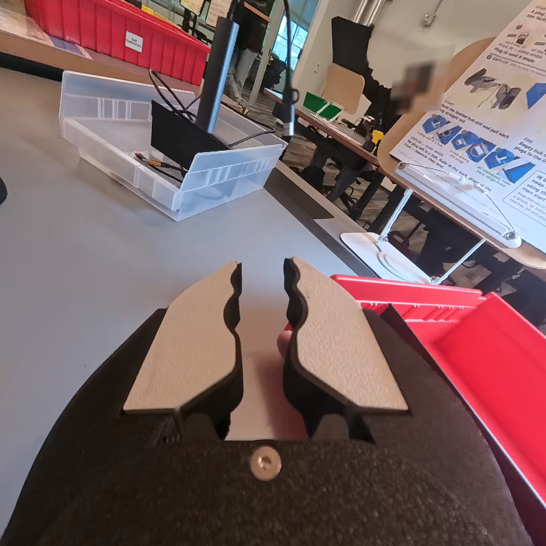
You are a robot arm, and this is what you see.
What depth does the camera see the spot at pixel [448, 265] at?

2.35 m

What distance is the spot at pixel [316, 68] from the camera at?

4.71 m

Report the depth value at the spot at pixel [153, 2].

3.57 m

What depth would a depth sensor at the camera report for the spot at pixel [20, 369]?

0.17 m

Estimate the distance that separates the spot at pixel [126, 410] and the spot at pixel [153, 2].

5.32 m

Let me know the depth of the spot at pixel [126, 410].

0.06 m

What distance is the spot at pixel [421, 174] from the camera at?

0.43 m

